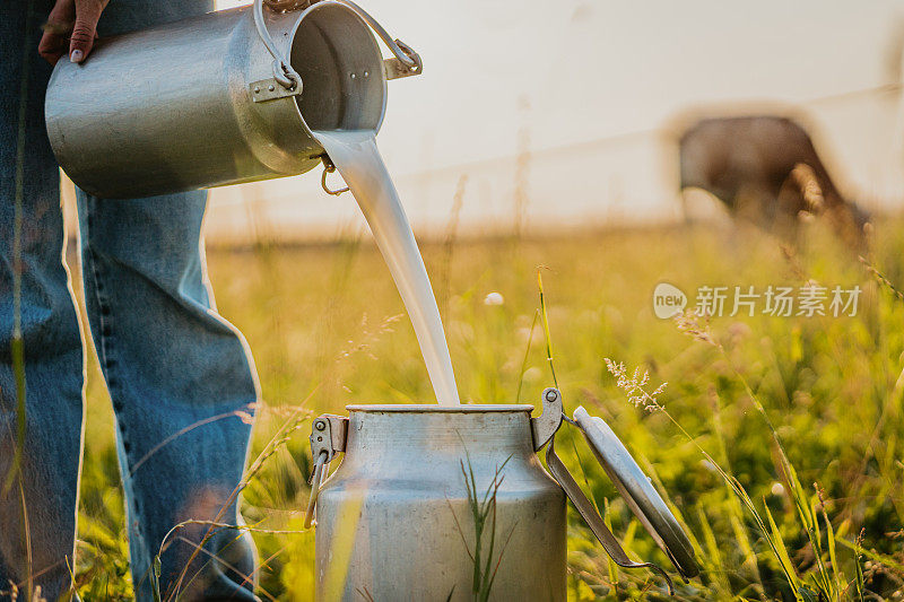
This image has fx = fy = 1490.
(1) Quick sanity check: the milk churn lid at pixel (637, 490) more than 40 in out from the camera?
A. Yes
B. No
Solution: A.
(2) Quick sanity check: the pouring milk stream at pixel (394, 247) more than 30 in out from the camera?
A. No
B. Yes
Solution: B.
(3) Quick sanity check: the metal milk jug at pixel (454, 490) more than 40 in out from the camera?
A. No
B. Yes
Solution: B.
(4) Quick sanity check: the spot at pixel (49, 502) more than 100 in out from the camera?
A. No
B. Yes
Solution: A.
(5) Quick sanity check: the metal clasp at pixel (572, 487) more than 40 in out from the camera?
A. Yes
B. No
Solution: A.
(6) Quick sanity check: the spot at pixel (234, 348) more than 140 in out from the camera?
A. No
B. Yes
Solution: A.
